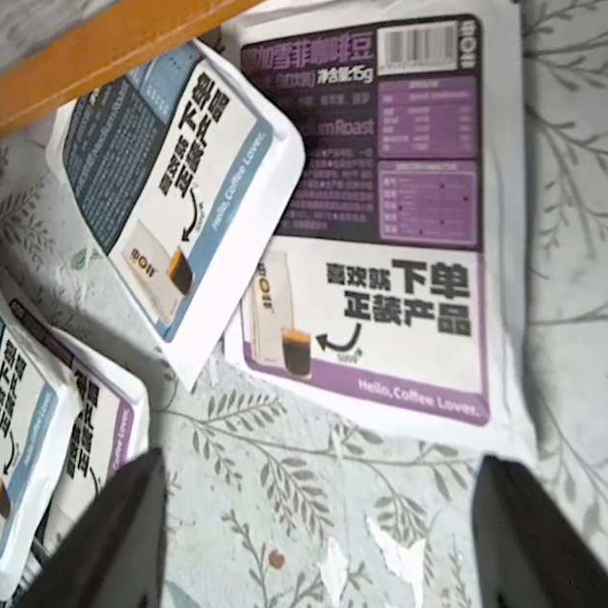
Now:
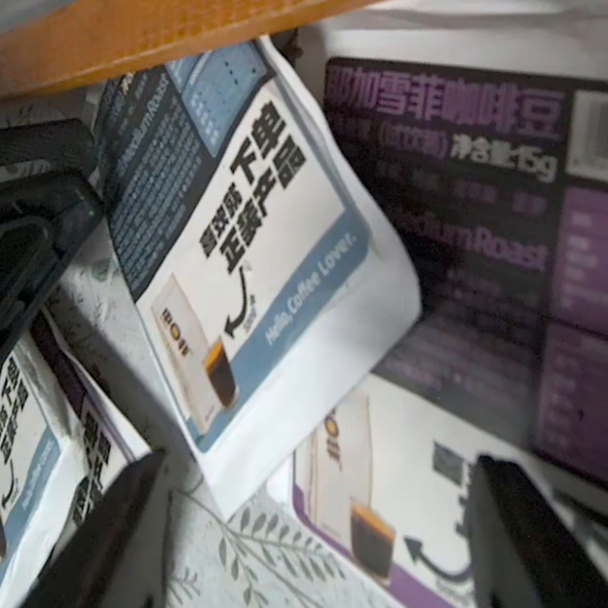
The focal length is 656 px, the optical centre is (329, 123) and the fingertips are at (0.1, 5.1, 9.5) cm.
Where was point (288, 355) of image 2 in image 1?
[230, 241]
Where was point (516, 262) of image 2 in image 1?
[358, 133]
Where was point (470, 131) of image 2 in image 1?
[326, 66]
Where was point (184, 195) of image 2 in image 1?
[144, 160]
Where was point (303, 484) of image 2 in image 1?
[250, 338]
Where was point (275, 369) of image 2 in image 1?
[222, 255]
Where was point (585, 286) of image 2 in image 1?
[394, 135]
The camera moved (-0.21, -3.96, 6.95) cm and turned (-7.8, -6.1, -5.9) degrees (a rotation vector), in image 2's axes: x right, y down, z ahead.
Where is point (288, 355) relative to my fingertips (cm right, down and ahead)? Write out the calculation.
Same point in image 1: (230, 241)
Lens distortion: small
With the camera's turn undone = (230, 241) rotated by (7.8, 6.1, 5.9) degrees = (295, 143)
Parallax in y = 143 - 355 = -212 px
Pixels from centre = 143 - 123 = 20 px
Depth = (focal length · move down - pixels from centre · move ahead) / parallax = (656 · (-3.96) - 20 · 6.95) / (-212) = (-2597.76 - 139) / (-212) = -2736.76 / (-212) = 12.9 cm
Right of the camera ≈ -0.8 cm
Down from the camera ≈ 4.3 cm
Offset = (right, down, depth) - fingertips = (-0.8, 4.3, 12.9) - (0.1, 5.1, 9.5) = (-0.9, -0.8, 3.4) cm
Between the fingers? no
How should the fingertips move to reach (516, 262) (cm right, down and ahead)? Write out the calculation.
Same point in image 1: (358, 133)
Lens distortion: small
With the camera's turn undone = (358, 133) rotated by (7.8, 6.1, 5.9) degrees = (432, 50)
Parallax in y = 50 - 262 = -212 px
Pixels from centre = 50 - 123 = -73 px
Depth = (focal length · move down - pixels from centre · move ahead) / parallax = (656 · (-3.96) - (-73) · 6.95) / (-212) = (-2597.76 - (-507.35)) / (-212) = -2090.41 / (-212) = 9.9 cm
Right of the camera = (x - centre x) · depth / focal length = (516 - 329) · 9.9 / 656 = 2.8 cm
Down from the camera = (y - centre y) · depth / focal length = (262 - 123) · 9.9 / 656 = 2.1 cm
Offset = (right, down, depth) - fingertips = (2.8, 2.1, 9.9) - (0.1, 5.1, 9.5) = (2.7, -3.0, 0.4) cm
Between the fingers? no
